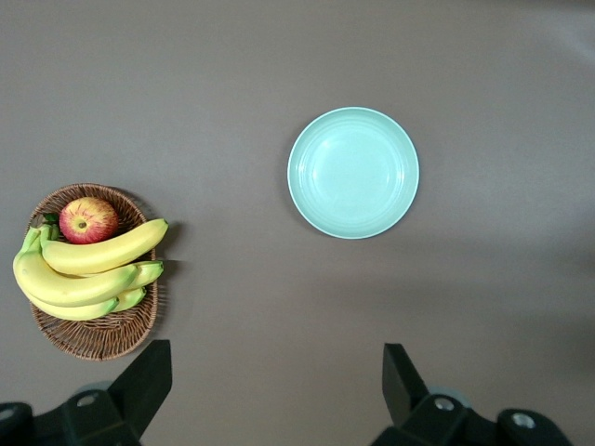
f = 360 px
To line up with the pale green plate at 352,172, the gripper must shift right.
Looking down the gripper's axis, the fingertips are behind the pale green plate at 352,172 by 41.2 cm.
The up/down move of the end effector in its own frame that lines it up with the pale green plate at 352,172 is 11.2 cm up.
